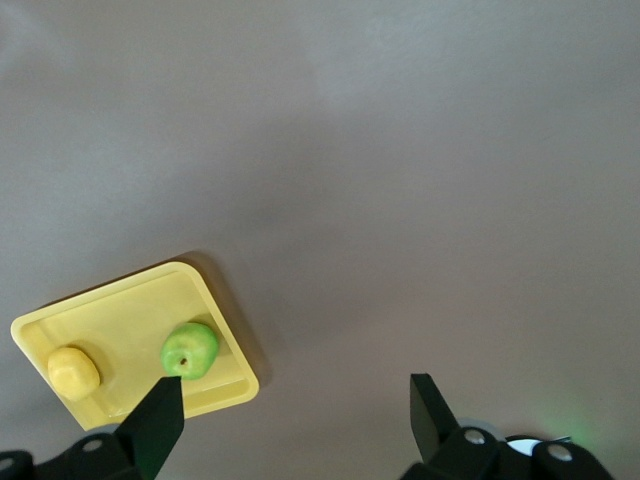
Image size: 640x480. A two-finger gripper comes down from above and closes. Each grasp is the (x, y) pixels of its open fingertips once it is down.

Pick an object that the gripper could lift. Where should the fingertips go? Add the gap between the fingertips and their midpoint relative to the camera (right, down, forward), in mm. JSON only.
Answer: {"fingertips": [[164, 333], [218, 361]], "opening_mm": 90, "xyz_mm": [-195, 158, 575]}

